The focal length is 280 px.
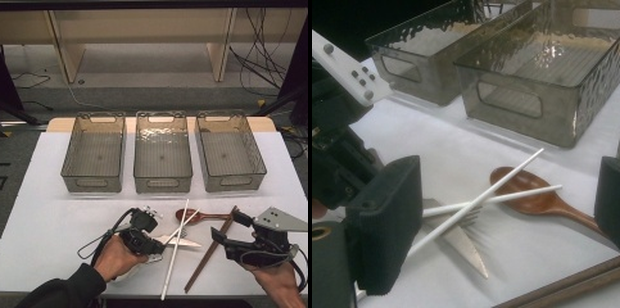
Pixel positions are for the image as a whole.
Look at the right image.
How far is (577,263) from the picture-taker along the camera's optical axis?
206mm

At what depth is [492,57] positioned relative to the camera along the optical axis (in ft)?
1.248

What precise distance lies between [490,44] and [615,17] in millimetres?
214

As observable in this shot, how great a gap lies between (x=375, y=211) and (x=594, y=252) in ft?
0.650

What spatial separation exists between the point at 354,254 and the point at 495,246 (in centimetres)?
18.0

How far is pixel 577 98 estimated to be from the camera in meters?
0.250

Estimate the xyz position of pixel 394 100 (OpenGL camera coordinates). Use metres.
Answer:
(-0.110, 0.083, -0.443)

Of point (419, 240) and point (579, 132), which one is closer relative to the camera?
point (419, 240)

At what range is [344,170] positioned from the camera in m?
0.217

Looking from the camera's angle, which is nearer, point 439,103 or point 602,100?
point 602,100

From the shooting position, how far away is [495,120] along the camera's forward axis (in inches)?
13.39

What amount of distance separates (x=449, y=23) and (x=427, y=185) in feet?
1.185

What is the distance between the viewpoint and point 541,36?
466 millimetres

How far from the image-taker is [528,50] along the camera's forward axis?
0.446m

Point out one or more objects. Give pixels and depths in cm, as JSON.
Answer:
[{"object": "wooden spoon", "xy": [539, 198], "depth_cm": 24.0}]

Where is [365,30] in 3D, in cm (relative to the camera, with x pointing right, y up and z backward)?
(-23.9, 29.5, -67.7)

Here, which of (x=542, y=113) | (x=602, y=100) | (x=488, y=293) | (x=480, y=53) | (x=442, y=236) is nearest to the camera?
(x=488, y=293)

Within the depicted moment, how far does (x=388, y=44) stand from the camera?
1.480 ft
